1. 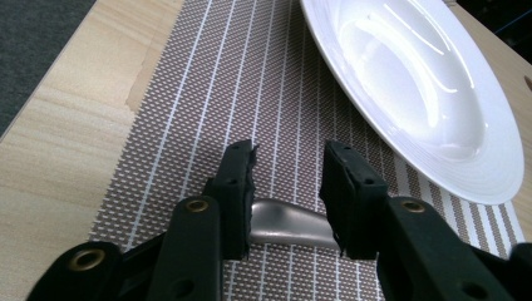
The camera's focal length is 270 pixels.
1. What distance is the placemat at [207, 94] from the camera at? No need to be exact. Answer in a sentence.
That's 13 cm.
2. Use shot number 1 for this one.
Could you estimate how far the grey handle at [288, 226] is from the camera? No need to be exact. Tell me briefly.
Maybe 10 cm.
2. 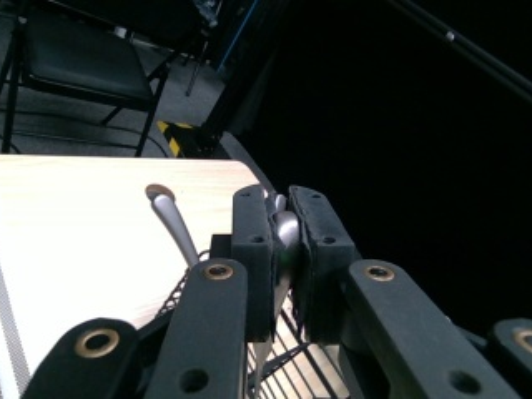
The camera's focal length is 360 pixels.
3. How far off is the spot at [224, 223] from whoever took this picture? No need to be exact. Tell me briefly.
Approximately 59 cm.
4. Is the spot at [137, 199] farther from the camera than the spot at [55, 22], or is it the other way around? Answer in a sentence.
My answer is the spot at [55, 22].
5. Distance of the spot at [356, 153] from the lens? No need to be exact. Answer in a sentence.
It's roughly 131 cm from the lens.
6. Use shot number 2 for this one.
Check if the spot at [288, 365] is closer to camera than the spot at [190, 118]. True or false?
true
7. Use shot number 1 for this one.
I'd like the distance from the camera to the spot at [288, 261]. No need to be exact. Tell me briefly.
11 cm, roughly.
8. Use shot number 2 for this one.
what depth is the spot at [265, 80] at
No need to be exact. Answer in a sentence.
I'd say 168 cm.
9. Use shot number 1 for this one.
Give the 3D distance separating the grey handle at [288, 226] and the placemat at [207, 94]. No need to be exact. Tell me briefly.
~7 cm
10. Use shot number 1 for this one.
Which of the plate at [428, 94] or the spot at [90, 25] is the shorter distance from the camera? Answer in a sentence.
That's the spot at [90, 25].
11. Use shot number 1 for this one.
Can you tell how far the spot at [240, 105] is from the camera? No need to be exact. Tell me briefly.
13 cm, roughly.
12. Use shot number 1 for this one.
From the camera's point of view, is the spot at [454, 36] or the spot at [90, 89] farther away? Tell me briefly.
Probably the spot at [454, 36].
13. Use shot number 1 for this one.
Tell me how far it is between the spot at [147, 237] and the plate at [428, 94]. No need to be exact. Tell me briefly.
About 23 cm.
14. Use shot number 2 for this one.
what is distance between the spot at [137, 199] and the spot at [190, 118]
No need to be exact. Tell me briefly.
Looks like 156 cm.
